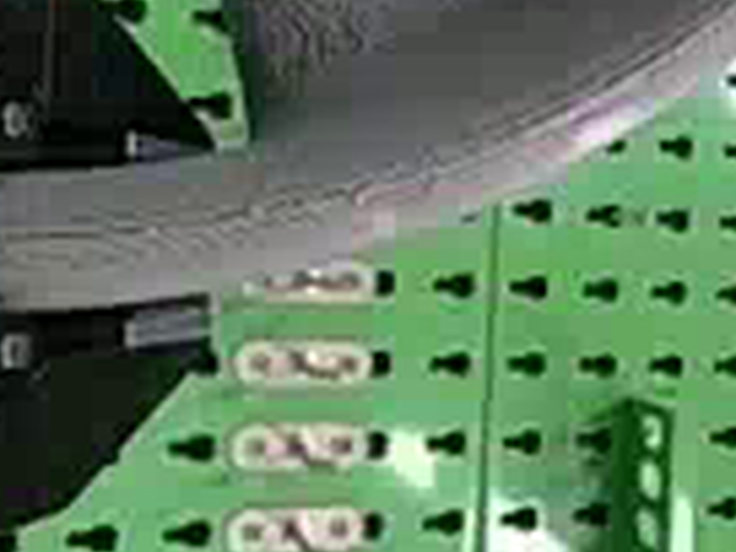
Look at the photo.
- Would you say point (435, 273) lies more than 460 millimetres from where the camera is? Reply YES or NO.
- YES
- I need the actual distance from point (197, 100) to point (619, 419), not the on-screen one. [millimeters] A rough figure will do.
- 324 millimetres
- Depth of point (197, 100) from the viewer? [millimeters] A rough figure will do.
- 720 millimetres
